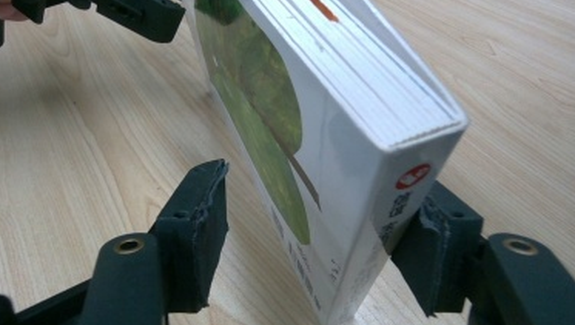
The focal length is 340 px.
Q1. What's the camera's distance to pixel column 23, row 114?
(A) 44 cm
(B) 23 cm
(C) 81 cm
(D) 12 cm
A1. (B) 23 cm

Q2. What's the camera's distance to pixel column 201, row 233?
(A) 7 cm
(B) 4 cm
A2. (A) 7 cm

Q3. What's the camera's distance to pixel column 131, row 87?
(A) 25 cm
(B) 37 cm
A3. (A) 25 cm

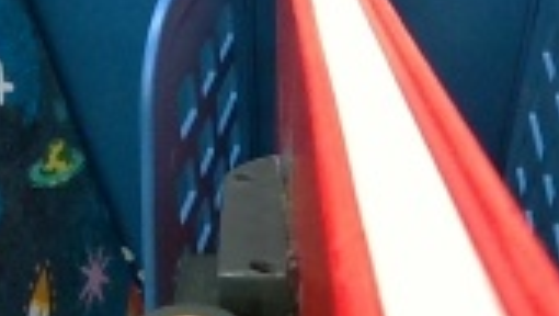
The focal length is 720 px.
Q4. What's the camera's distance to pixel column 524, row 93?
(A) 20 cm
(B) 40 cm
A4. (A) 20 cm

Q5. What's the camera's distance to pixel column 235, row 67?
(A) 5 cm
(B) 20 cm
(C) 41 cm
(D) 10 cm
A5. (B) 20 cm

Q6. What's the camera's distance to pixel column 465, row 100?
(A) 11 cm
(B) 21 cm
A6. (B) 21 cm

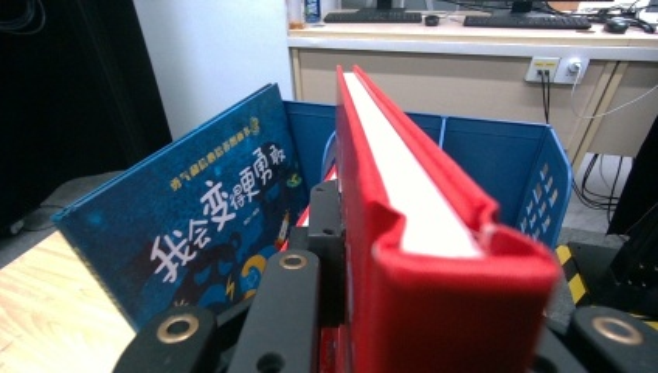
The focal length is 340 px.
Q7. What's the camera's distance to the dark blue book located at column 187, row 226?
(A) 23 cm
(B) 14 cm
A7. (A) 23 cm

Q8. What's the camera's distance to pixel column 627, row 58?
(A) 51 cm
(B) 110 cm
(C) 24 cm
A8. (B) 110 cm

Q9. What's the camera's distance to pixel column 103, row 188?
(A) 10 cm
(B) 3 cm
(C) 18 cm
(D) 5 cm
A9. (C) 18 cm

